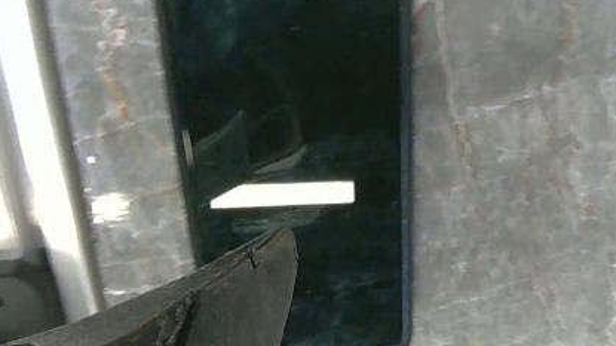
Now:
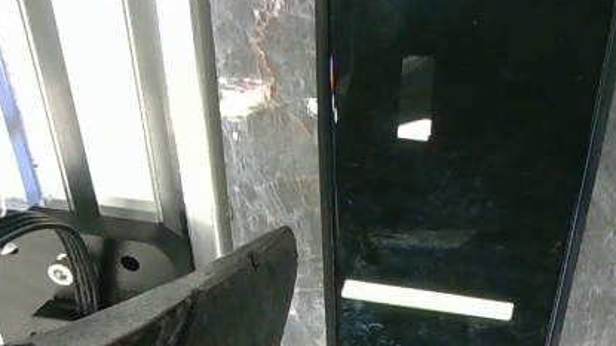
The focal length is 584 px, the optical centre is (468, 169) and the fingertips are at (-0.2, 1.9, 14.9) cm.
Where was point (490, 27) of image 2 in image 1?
[307, 31]
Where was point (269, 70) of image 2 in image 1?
[119, 94]
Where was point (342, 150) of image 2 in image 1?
[197, 154]
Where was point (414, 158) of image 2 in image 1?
[262, 150]
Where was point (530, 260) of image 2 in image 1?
[375, 222]
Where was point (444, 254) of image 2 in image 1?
[301, 231]
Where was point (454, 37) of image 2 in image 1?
[279, 43]
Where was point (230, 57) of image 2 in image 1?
[79, 87]
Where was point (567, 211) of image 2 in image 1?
[397, 175]
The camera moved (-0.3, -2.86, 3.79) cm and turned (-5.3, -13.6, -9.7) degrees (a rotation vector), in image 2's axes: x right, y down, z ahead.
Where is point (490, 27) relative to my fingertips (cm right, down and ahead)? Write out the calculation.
Match in image 1: (307, 31)
Lens distortion: small
With the camera's turn undone = (307, 31) rotated by (5.3, 13.6, 9.7) degrees = (476, -36)
Shift in y = -36 − 27 = -63 px
Pixels from centre = -36 − 169 = -205 px
Depth = (focal length × move down − pixels from centre × move ahead) / shift = (584 × (-2.86) − (-205) × 3.79) / (-63) = (-1670.24 − (-776.95)) / (-63) = -893.29 / (-63) = 14.2 cm
Right of the camera = (x − centre x) × depth / focal length = (490 − 468) × 14.2 / 584 = 0.5 cm
Down from the camera = (y − centre y) × depth / focal length = (27 − 169) × 14.2 / 584 = -3.5 cm
Offset = (right, down, depth) − fingertips = (0.5, -3.5, 14.2) − (-0.2, 1.9, 14.9) = (0.7, -5.4, -0.7) cm
If I closed now, would that point be between the fingertips? no
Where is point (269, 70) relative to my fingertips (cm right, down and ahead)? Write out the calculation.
Match in image 1: (119, 94)
Lens distortion: small
With the camera's turn undone = (119, 94) rotated by (5.3, 13.6, 9.7) degrees = (301, 6)
Shift in y = 6 − 70 = -64 px
Pixels from centre = 6 − 169 = -163 px
Depth = (focal length × move down − pixels from centre × move ahead) / shift = (584 × (-2.86) − (-163) × 3.79) / (-64) = (-1670.24 − (-617.77)) / (-64) = -1052.47 / (-64) = 16.4 cm
Right of the camera = (x − centre x) × depth / focal length = (269 − 468) × 16.4 / 584 = -5.6 cm
Down from the camera = (y − centre y) × depth / focal length = (70 − 169) × 16.4 / 584 = -2.8 cm
Offset = (right, down, depth) − fingertips = (-5.6, -2.8, 16.4) − (-0.2, 1.9, 14.9) = (-5.4, -4.7, 1.5) cm
If I closed now, would that point be between the fingertips? no
